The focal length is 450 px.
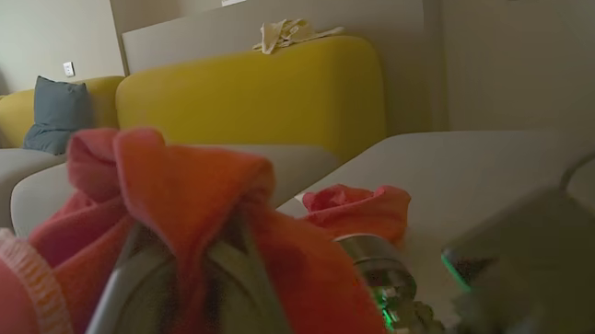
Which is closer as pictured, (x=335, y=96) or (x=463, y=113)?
(x=335, y=96)

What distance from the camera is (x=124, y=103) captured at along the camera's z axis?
6.091 ft

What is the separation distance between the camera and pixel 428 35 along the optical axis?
5.025 feet

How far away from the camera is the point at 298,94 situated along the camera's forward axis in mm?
1416

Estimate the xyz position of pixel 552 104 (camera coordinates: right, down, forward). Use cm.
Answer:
(82.9, -21.2, 166.1)

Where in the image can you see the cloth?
[168, 184]

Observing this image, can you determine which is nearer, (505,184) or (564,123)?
(505,184)

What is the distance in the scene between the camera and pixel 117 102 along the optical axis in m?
1.88

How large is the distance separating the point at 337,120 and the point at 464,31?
2.170 ft

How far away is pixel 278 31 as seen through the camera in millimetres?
1485

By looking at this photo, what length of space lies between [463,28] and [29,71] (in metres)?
2.45

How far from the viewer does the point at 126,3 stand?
2.17 metres

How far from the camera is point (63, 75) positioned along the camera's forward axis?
242.9 centimetres

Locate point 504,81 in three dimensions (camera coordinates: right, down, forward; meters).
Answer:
(0.701, -0.300, 1.702)

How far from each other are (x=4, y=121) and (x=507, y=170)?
2.49 m

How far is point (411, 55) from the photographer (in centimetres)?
152.8

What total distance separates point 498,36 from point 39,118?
1.93 m

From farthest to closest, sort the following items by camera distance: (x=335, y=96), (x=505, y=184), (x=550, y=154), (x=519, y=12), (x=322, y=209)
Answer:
1. (x=519, y=12)
2. (x=335, y=96)
3. (x=550, y=154)
4. (x=505, y=184)
5. (x=322, y=209)
